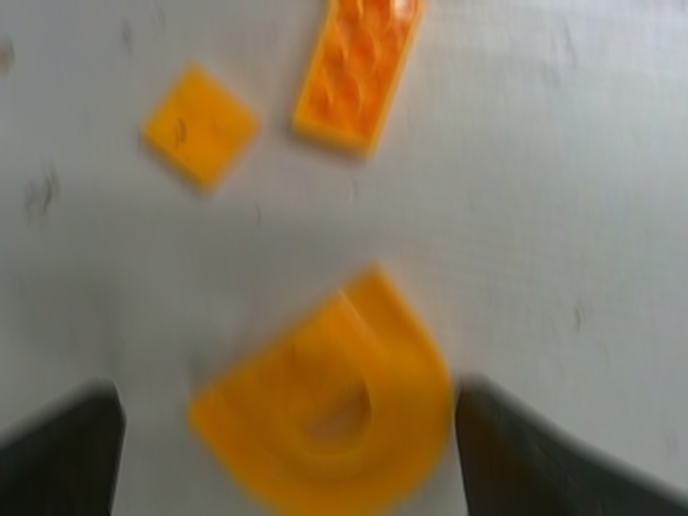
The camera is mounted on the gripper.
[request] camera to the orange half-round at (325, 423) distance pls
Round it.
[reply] 15 cm.
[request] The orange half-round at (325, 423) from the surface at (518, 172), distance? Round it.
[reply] 6 cm.
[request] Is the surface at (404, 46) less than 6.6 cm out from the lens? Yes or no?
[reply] No.
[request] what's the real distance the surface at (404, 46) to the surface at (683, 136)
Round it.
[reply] 6 cm.
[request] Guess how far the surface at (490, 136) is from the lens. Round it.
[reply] 15 cm.
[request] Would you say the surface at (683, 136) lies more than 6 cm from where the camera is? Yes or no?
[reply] Yes.
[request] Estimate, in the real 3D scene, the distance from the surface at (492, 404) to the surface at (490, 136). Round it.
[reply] 5 cm.
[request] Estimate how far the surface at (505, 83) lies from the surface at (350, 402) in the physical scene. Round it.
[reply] 7 cm.
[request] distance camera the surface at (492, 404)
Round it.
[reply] 13 cm.
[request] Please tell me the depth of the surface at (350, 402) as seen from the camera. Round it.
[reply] 15 cm.
